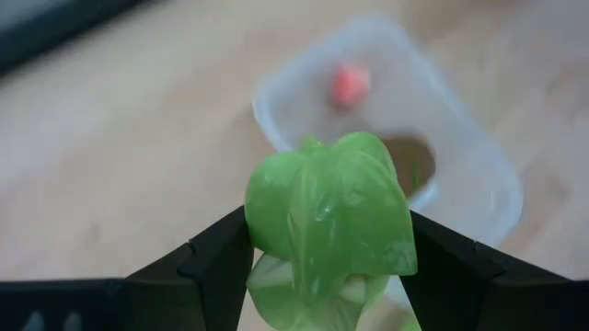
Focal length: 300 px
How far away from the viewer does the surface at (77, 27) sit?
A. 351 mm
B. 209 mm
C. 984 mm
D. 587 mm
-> B
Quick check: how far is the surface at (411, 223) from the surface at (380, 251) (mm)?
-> 12 mm
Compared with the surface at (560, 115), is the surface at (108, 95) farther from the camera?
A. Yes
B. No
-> B
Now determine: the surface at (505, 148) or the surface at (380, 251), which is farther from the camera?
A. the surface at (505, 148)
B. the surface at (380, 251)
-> A
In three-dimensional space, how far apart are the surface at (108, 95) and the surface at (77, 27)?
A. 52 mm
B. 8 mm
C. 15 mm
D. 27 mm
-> A
